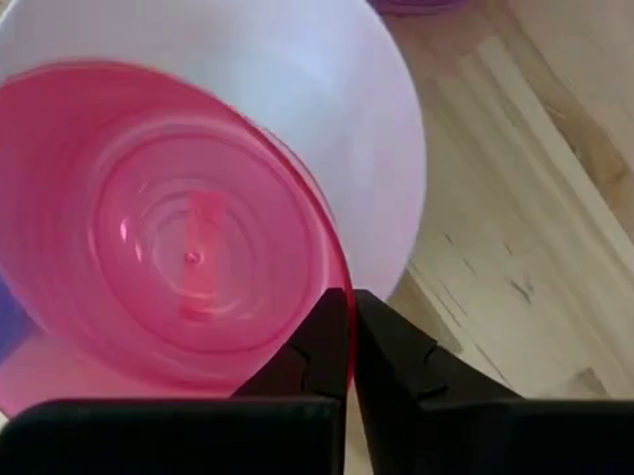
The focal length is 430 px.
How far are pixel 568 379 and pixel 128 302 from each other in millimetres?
211

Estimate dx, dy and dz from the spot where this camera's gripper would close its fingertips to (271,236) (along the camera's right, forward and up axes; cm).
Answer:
(-2.3, 1.6, 2.0)

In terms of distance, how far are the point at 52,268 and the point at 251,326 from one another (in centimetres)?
6.8

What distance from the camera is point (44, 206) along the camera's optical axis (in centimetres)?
13.2

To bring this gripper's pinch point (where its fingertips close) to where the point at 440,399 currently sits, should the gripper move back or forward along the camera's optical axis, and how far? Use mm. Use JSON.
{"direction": "back", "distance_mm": 52}

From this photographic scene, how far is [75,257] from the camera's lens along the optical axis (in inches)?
5.39

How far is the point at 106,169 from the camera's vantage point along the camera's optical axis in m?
0.128

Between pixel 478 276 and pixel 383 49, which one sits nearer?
pixel 383 49

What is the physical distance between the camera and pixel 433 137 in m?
0.207

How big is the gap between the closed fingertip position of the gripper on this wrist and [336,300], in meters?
0.014

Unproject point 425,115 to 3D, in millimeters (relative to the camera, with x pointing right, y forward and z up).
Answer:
(52, 206, 59)

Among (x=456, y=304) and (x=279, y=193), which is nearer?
(x=279, y=193)

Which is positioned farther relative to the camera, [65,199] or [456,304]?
[456,304]

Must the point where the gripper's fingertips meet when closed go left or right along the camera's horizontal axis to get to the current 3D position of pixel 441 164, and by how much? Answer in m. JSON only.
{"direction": "right", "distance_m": 0.051}

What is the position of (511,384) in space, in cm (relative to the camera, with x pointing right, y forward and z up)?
(10.1, 22.0, -7.6)

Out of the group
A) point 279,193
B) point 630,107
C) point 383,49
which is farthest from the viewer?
point 630,107

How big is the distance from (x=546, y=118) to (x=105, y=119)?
0.613 ft

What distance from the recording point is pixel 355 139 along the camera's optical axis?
0.557ft

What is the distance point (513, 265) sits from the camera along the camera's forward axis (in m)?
0.211

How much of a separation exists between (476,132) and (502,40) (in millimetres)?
43

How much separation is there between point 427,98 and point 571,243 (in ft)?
0.327

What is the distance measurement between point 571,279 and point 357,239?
119 millimetres

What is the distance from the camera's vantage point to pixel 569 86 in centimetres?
19.7

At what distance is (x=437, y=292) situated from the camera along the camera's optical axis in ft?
0.711

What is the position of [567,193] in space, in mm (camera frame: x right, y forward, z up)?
(120, 205, 21)

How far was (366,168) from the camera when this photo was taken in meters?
0.167

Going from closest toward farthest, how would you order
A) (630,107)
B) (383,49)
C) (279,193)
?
(279,193) → (383,49) → (630,107)
